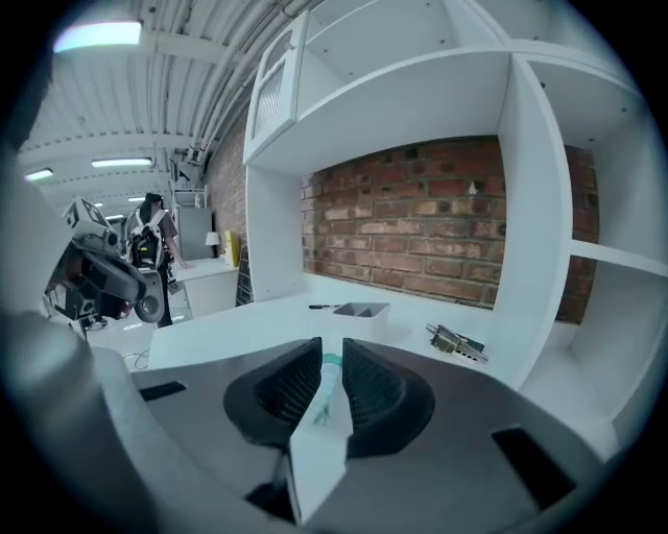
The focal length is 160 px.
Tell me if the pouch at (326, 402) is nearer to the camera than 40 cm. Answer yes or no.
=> yes
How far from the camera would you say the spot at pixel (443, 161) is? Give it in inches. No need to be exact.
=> 14 in
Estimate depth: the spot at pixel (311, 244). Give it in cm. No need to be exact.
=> 75 cm
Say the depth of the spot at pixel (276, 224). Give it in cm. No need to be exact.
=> 58 cm
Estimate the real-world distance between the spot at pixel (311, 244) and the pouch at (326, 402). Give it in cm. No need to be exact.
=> 64 cm
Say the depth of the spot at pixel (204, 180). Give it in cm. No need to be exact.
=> 270 cm
